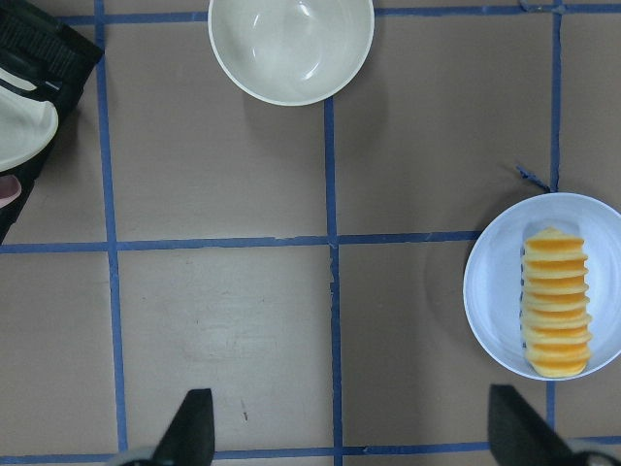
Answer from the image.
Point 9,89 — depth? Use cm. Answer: Around 43.8 cm.
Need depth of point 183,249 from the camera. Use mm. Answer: Around 489 mm.
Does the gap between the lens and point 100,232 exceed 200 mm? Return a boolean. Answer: True
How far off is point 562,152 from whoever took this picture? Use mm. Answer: Around 487 mm.
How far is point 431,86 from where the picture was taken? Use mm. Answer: Around 480 mm.
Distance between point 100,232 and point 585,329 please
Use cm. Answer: Around 51.8 cm.
